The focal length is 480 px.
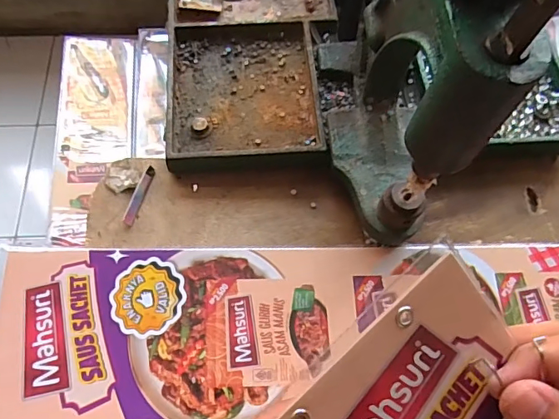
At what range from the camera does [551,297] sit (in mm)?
378

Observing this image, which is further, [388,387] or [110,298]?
[110,298]

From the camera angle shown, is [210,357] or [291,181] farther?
[291,181]

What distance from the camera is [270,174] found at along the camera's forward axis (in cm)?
40.5

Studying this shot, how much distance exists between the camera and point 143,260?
360 mm

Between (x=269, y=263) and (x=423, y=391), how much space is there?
0.179 meters

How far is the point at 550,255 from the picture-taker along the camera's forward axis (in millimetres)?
390

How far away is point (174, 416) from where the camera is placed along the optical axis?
1.056ft

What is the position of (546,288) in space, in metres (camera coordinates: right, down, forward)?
(0.207, 0.061, 0.381)

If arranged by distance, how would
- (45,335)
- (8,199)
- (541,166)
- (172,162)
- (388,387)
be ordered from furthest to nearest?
1. (8,199)
2. (541,166)
3. (172,162)
4. (45,335)
5. (388,387)

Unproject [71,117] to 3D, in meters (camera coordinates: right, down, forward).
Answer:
(-0.397, -0.175, 0.889)

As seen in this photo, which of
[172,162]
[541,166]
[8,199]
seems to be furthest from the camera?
[8,199]

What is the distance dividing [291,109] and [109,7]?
4.147 ft

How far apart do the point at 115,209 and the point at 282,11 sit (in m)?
0.257

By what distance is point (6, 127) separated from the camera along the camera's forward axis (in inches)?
51.09

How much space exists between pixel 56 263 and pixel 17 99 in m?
1.193

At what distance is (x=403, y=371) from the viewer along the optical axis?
205mm

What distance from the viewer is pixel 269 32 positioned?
1.482 feet

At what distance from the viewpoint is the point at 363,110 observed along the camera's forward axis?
39.2 centimetres

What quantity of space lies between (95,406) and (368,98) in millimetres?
307

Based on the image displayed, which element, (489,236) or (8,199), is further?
(8,199)

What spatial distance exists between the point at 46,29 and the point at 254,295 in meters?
1.436

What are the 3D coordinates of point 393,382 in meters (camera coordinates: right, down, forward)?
(0.048, 0.073, 0.204)
